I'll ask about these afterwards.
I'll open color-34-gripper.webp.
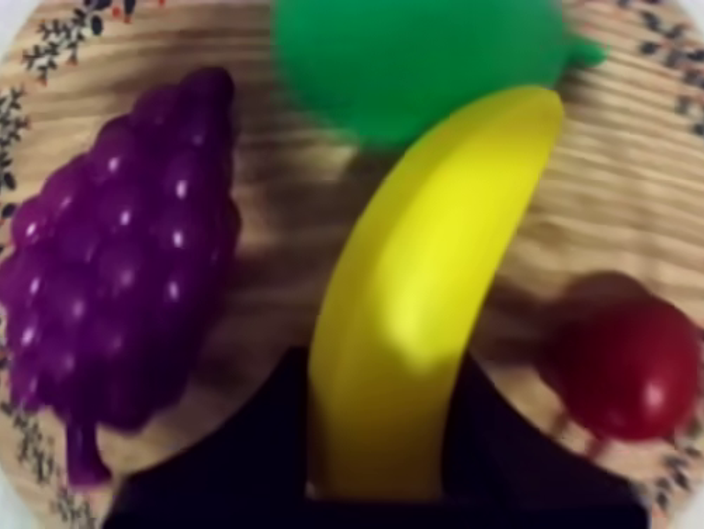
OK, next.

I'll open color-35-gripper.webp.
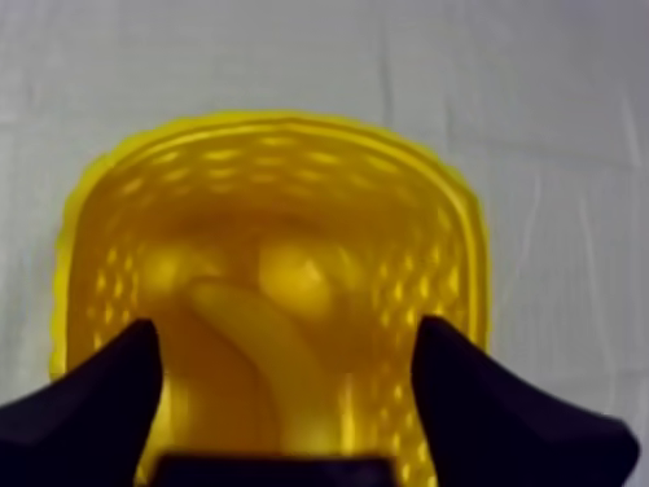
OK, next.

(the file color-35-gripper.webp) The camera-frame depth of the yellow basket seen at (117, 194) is 8.0 inches.
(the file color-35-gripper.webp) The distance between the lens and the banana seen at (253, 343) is 10.8 inches.
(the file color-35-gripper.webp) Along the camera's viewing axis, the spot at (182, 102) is 11.8 inches out.
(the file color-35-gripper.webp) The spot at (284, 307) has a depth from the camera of 11.6 inches.
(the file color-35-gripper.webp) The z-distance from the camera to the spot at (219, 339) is 11.0 inches.
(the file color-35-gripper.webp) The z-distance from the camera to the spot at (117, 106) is 11.4 inches.
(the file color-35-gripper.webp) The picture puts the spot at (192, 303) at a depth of 10.9 inches.
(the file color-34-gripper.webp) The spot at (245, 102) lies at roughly 6.4 inches from the camera.
